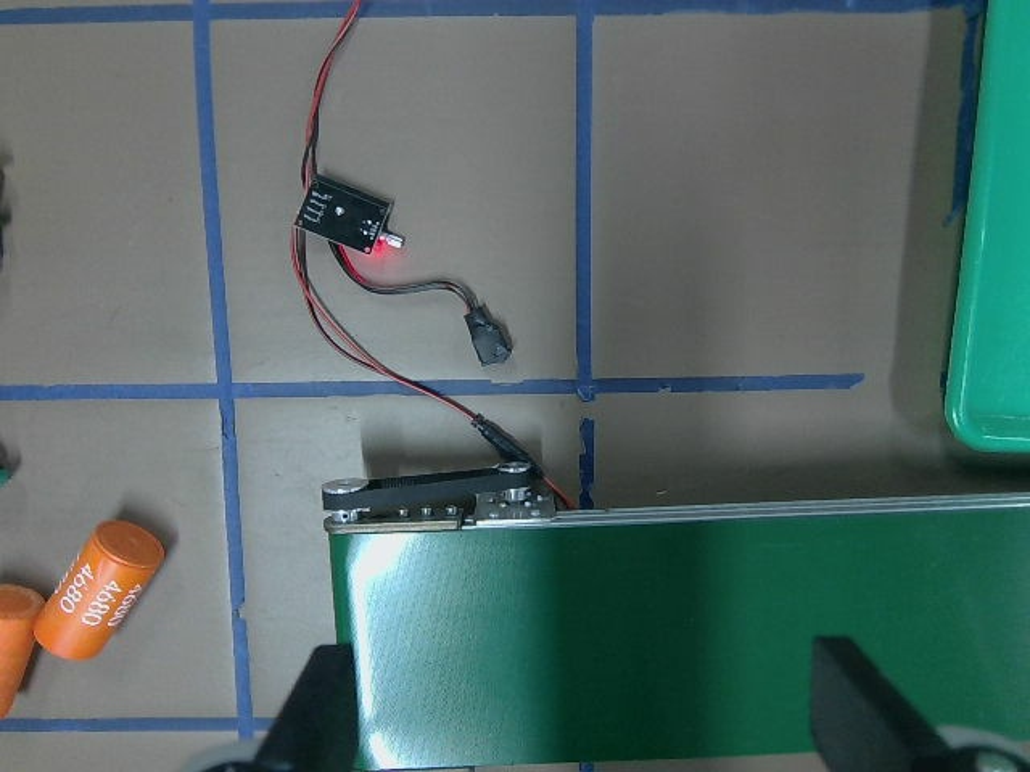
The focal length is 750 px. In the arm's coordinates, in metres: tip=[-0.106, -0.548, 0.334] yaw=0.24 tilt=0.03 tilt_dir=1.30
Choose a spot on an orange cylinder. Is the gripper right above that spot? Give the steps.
Orange cylinder: pixel (119, 558)
Spot straight below the gripper: (535, 429)
Error right in the image ≈ -0.264 m
Error up in the image ≈ -0.071 m
Image right, in the arm's axes = (cos(yaw), sin(yaw)) = (cos(0.24), sin(0.24)) = (0.971, 0.238)
Image up, in the arm's axes = (-sin(yaw), cos(yaw)) = (-0.238, 0.971)
Move = error right × image right + error up × image up = -0.264 × (0.971, 0.238) + (-0.071) × (-0.238, 0.971) = (-0.239, -0.132) m
New position = tip + move = (-0.106, -0.548) + (-0.239, -0.132) = (-0.345, -0.680) m
Distance to move = √((-0.239)² + (-0.132)²) = 0.273 m
Lined up (within 0.02 m)? 0.273 ≥ 0.02, so no
